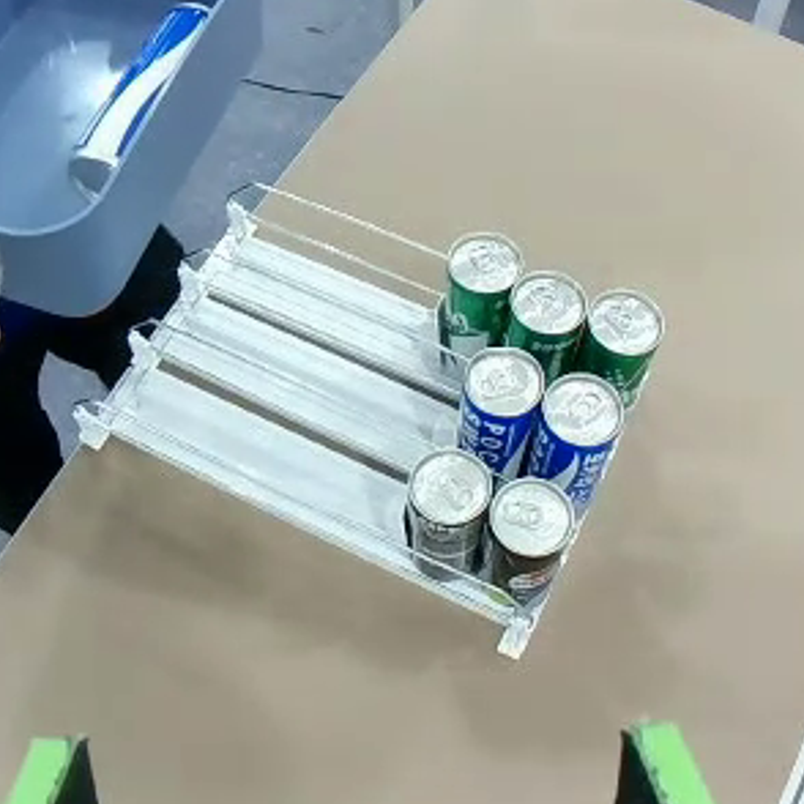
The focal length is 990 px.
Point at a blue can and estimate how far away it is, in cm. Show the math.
Position in the image: (578, 433)
Endpoints: (537, 425), (612, 450)
Apparent size = √((612 - 537)² + (450 - 425)²) = 79 px
Physical size ≈ 5.1 cm
Distance from the camera = focal length · physical size / apparent size = 990 · 5.1 / 79 = 63.9 cm
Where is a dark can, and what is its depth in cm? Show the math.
Position in the image: (529, 515)
Endpoints: (488, 541), (570, 541)
Apparent size = 570 - 488 = 82 px
Physical size ≈ 5.0 cm
Distance from the camera = focal length · physical size / apparent size = 990 · 5.0 / 82 = 60.4 cm
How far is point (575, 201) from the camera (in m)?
0.853
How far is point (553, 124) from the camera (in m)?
0.896
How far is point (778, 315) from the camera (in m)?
0.797
